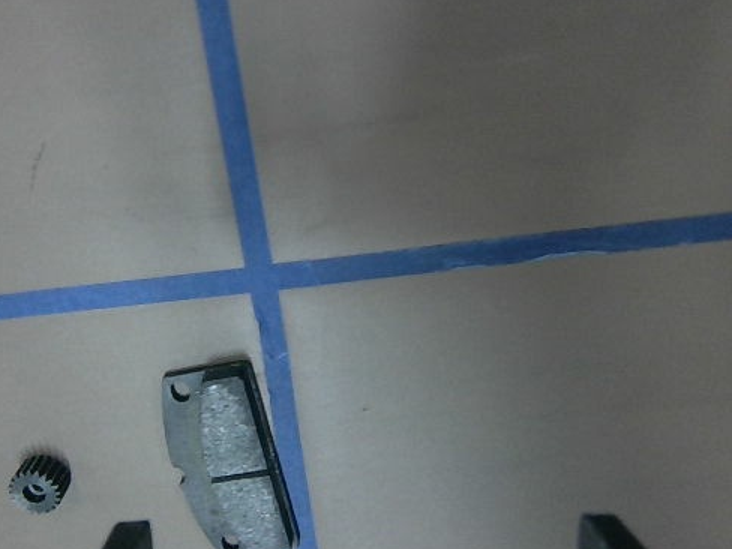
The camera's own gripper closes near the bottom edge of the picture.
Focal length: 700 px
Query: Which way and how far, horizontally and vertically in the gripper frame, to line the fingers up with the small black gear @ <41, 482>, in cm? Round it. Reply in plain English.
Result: It's 12 centimeters left and 4 centimeters down in the gripper's frame.
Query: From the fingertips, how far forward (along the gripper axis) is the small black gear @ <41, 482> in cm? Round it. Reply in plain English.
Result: Around 11 centimeters forward.
